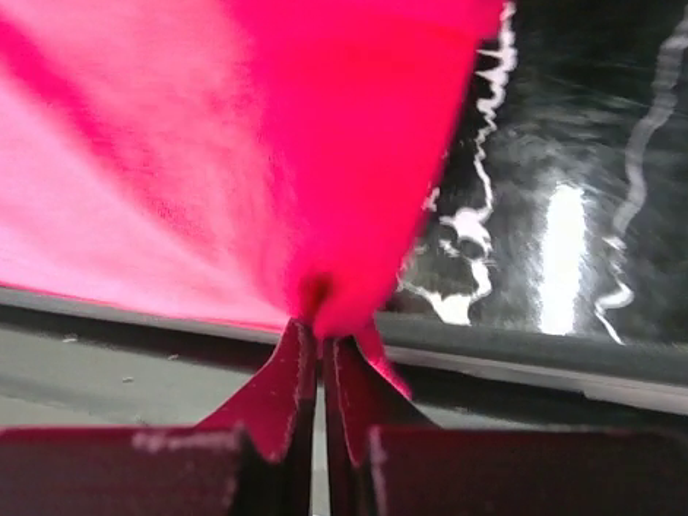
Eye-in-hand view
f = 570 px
sensor-to-point at x=124, y=350 distance: 22.1 centimeters.
more distant of the fabric @ x=177, y=89 / the point at x=46, y=336: The point at x=46, y=336.
more remote of the point at x=206, y=341 and the point at x=72, y=168: The point at x=206, y=341.
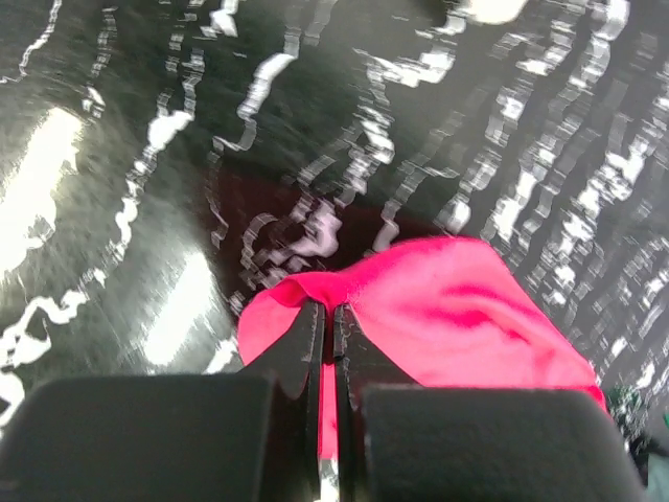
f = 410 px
sensor-to-point at x=10, y=316 distance: 23.4 centimeters.
more distant of the point at x=577, y=254 / the point at x=453, y=92: The point at x=577, y=254.
more remote of the point at x=354, y=203 and the point at x=77, y=122: The point at x=354, y=203.
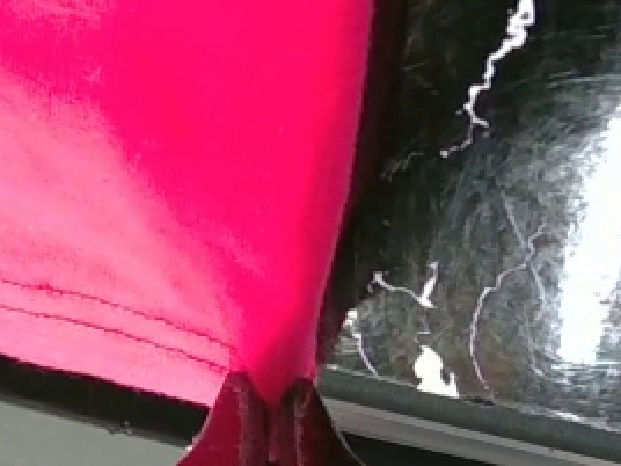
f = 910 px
sensor-to-point at x=242, y=66 distance: 10.5 centimeters.
more remote of the point at x=286, y=328 and the point at x=536, y=142: The point at x=286, y=328.
